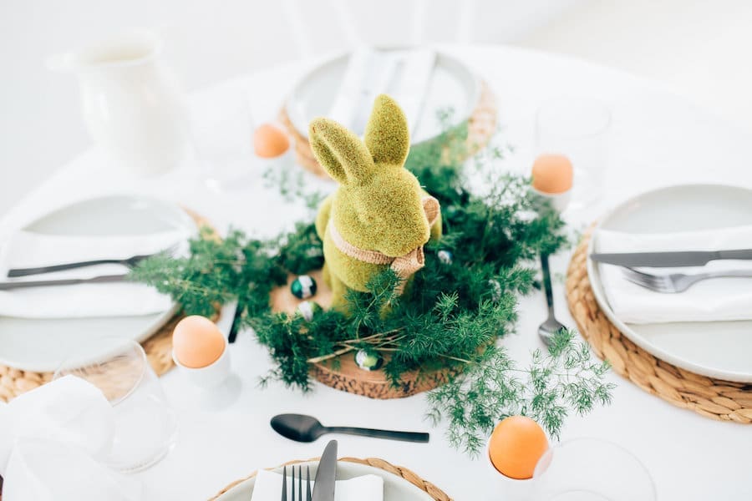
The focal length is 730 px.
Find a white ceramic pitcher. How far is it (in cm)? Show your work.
Position in the image: (131, 102)
Edges: (98, 43), (170, 169)
Size in pixels = sqrt((170 - 98)^2 + (169 - 43)^2) = 145 px
Real size ≈ 18.9 cm
Distance from the camera = focal length * real size / size in pixels = 730 * 18.9 / 145 = 95.2 cm
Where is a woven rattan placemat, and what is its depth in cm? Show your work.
Position in the image: (475, 132)
Edges: (296, 147), (495, 118)
Size in pixels = sqrt((495 - 296)^2 + (147 - 118)^2) = 201 px
Real size ≈ 28.1 cm
Distance from the camera = focal length * real size / size in pixels = 730 * 28.1 / 201 = 102.1 cm
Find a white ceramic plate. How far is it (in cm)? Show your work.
Position in the image: (438, 96)
Edges: (289, 98), (480, 93)
Size in pixels = sqrt((480 - 289)^2 + (98 - 93)^2) = 191 px
Real size ≈ 28.5 cm
Distance from the camera = focal length * real size / size in pixels = 730 * 28.5 / 191 = 108.9 cm
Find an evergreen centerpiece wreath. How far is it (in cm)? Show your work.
Position in the image: (405, 280)
Edges: (205, 230), (606, 366)
Size in pixels = sqrt((606 - 205)^2 + (366 - 230)^2) = 423 px
Real size ≈ 43.1 cm
Distance from the camera = focal length * real size / size in pixels = 730 * 43.1 / 423 = 74.4 cm
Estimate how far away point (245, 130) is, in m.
1.021
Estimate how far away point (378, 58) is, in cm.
113.6
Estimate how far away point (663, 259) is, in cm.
77.1
